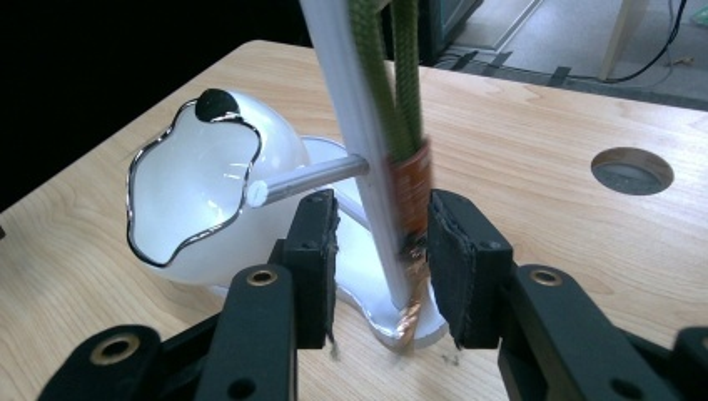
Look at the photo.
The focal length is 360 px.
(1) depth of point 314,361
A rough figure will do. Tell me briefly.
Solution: In camera coordinates, point 314,361 has a depth of 23 cm.
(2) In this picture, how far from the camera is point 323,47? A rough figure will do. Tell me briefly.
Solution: Point 323,47 has a depth from the camera of 10 cm.
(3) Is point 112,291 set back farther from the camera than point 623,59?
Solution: no
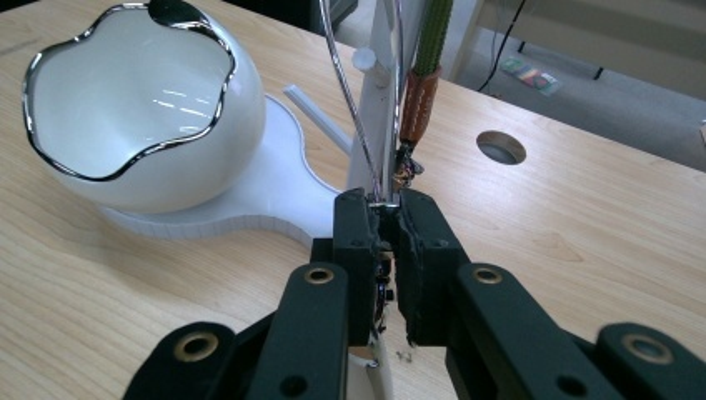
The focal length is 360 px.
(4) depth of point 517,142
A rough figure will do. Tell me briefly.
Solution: In camera coordinates, point 517,142 has a depth of 37 cm.
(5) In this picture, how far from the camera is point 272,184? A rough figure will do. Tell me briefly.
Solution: Point 272,184 has a depth from the camera of 27 cm.
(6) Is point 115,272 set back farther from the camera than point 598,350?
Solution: yes
